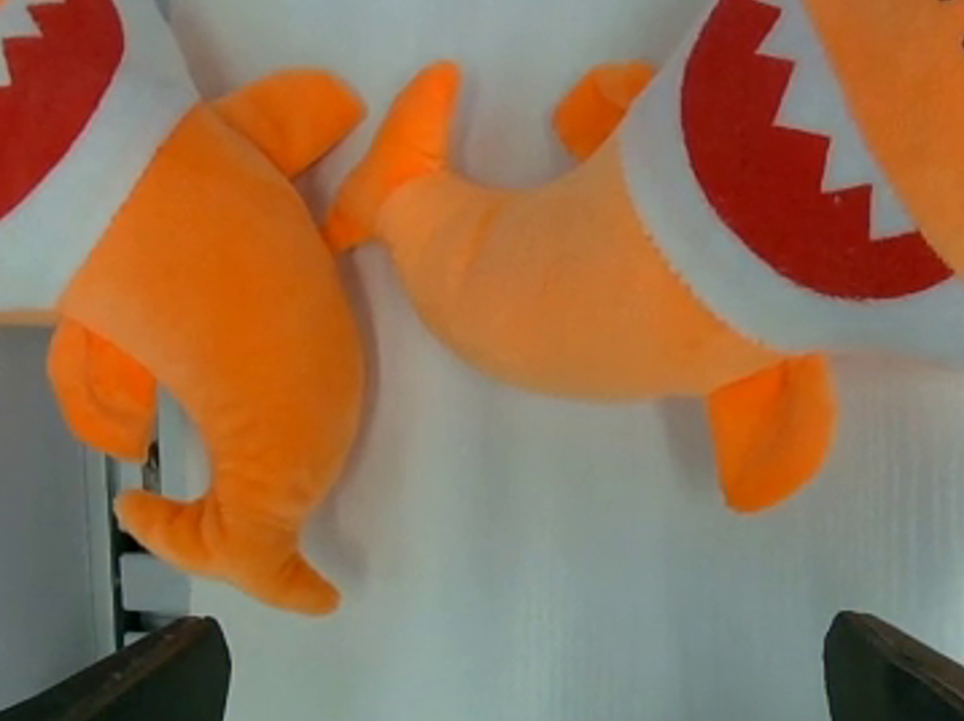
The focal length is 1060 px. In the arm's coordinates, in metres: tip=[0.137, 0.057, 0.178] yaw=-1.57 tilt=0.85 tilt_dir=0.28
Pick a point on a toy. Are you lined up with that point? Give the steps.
Toy: at (1, 149)
Spot straight below the gripper: (698, 539)
Error right in the picture ≈ -0.166 m
Error up in the picture ≈ 0.104 m
Picture right, in the arm's axes = (cos(yaw), sin(yaw)) = (cos(-1.57), sin(-1.57)) = (0.001, -1.000)
Picture up, in the arm's axes = (-sin(yaw), cos(yaw)) = (1.000, 0.001)
Move = error right * picture right + error up * picture up = -0.166 * (0.001, -1.000) + 0.104 * (1.000, 0.001) = (0.104, 0.166) m
New position = tip + move = (0.137, 0.057) + (0.104, 0.166) = (0.241, 0.223) m
Length of the move = sqrt(0.104^2 + 0.166^2) = 0.196 m
Lined up (within 0.02 m)? 0.196 >= 0.02, so no
